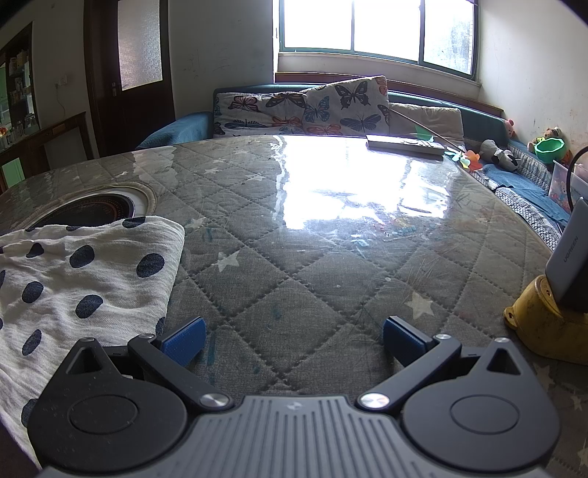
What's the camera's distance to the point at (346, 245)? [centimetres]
I'd say 23.5 centimetres.
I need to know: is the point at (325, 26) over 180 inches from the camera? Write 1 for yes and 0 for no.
0
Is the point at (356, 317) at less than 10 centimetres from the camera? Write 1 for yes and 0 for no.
0
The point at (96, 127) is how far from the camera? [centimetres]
Somewhere near 176.2 centimetres.
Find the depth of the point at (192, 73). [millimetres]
Estimated at 1596 millimetres.
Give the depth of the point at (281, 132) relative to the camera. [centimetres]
The depth is 151.4 centimetres.
